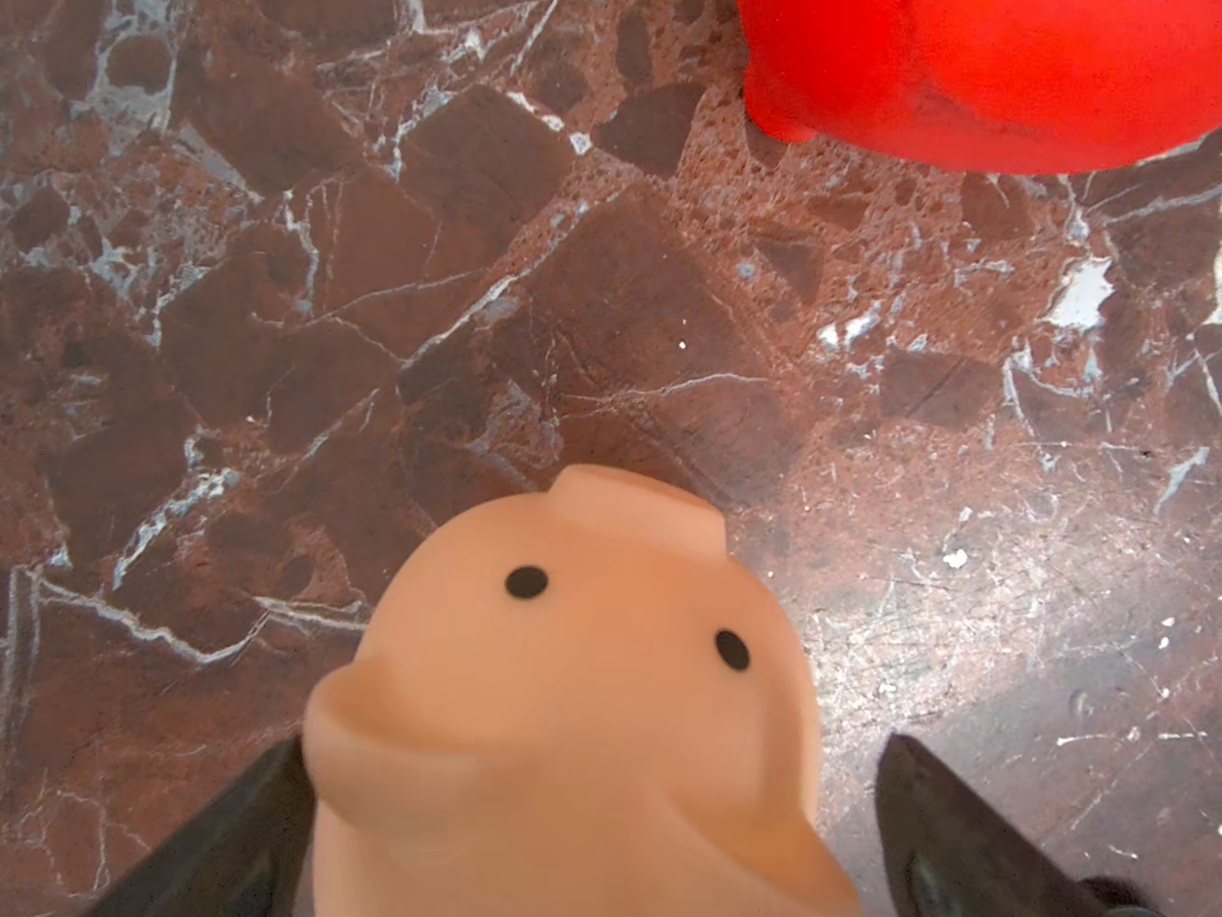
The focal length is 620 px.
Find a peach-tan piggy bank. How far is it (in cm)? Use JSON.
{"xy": [561, 735], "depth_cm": 8.8}
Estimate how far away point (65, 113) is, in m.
0.185
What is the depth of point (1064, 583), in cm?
18.3
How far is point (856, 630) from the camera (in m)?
0.187
